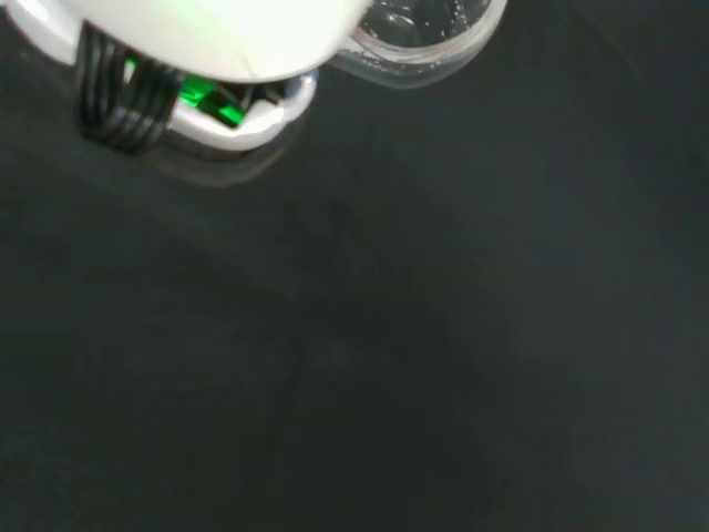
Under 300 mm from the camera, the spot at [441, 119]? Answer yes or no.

no

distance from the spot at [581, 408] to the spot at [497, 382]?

around 94 mm

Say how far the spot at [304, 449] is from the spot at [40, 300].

around 143 mm

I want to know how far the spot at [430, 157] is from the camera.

around 455 mm

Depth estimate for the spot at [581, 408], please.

around 502 mm

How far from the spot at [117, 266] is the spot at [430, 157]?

around 231 mm

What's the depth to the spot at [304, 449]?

around 341 mm

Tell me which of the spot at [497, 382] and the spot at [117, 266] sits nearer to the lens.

the spot at [117, 266]

